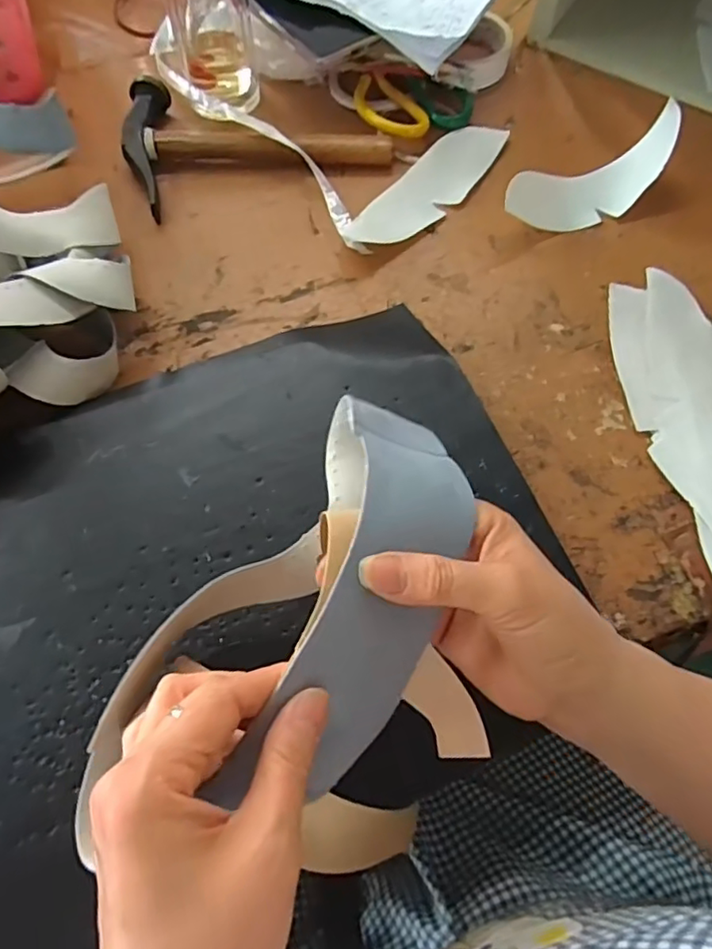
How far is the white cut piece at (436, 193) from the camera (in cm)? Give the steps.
Endpoints: (370, 244), (495, 128)
True size ≈ 15.3 cm
Apparent size = √((495 - 370)² + (244 - 128)²) = 171 px
Focal length ≈ 590 px
Depth = focal length · true size / apparent size = 590 · 15.3 / 171 = 52.8 cm
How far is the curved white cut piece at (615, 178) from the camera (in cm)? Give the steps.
Endpoints: (504, 209), (681, 121)
True size ≈ 17.0 cm
Apparent size = √((681 - 504)² + (209 - 121)²) = 198 px
Depth = focal length · true size / apparent size = 590 · 17.0 / 198 = 50.7 cm
